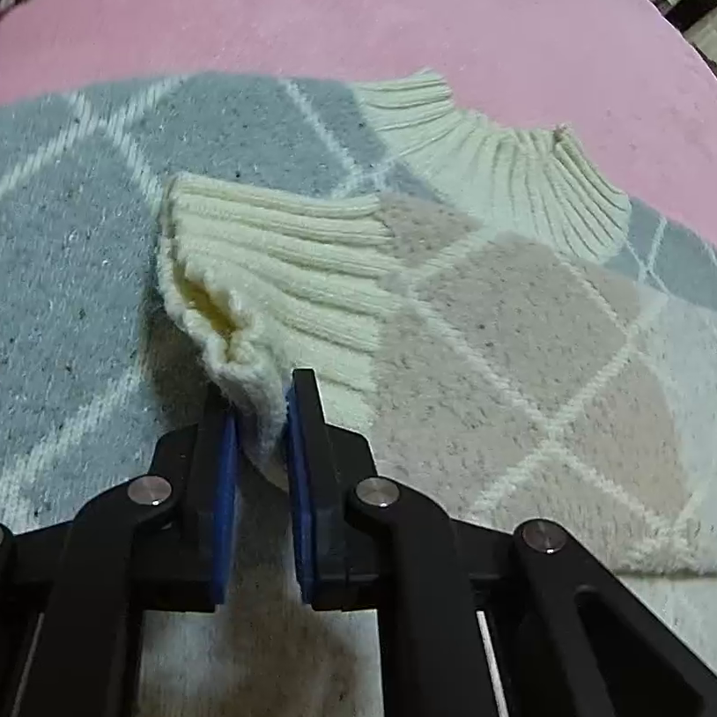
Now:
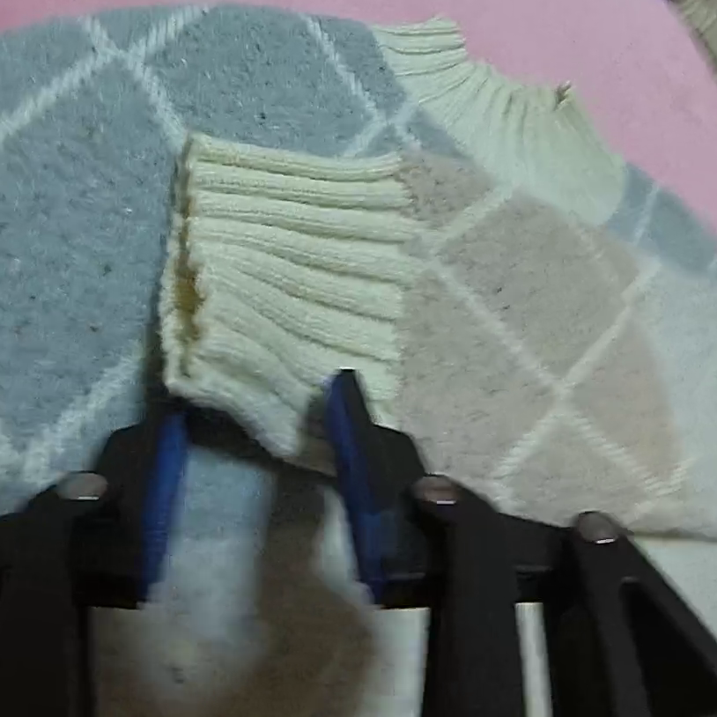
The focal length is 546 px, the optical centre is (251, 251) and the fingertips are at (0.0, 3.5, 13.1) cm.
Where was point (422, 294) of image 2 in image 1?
[399, 328]
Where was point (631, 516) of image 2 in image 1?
[632, 555]
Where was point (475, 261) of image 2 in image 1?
[454, 298]
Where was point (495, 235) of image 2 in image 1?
[478, 274]
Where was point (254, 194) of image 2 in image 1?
[236, 222]
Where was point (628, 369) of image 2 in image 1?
[628, 405]
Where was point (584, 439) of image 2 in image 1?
[576, 476]
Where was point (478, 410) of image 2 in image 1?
[457, 444]
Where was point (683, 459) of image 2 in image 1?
[693, 495]
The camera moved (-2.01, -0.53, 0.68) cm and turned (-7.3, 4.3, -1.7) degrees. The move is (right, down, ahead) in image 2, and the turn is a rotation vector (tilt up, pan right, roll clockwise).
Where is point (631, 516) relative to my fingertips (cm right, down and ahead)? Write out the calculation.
Match in image 1: (632, 555)
Lens distortion: too large to triangulate
Depth by eye ≈ 13.8 cm
Right of the camera ≈ 13.2 cm
Down from the camera ≈ 9.2 cm
From the fingertips = (right, down, depth) − fingertips = (13.2, 9.2, 13.8) − (0.0, 3.5, 13.1) = (13.2, 5.7, 0.7) cm
Would closing now pinch that exact spot? no
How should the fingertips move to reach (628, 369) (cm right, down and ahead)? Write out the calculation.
Match in image 1: (628, 405)
Lens distortion: too large to triangulate
Depth by eye ≈ 17.2 cm
Right of the camera ≈ 14.7 cm
Down from the camera ≈ 4.6 cm
From the fingertips = (right, down, depth) − fingertips = (14.7, 4.6, 17.2) − (0.0, 3.5, 13.1) = (14.7, 1.1, 4.1) cm
Would closing now pinch that exact spot? no
